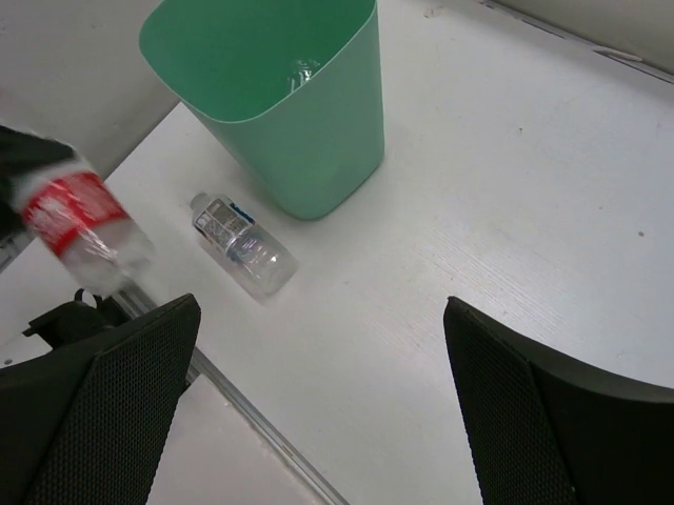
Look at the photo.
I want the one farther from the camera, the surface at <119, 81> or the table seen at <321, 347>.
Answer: surface at <119, 81>
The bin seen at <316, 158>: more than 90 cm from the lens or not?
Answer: No.
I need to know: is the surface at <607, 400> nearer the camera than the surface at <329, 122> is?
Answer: Yes.
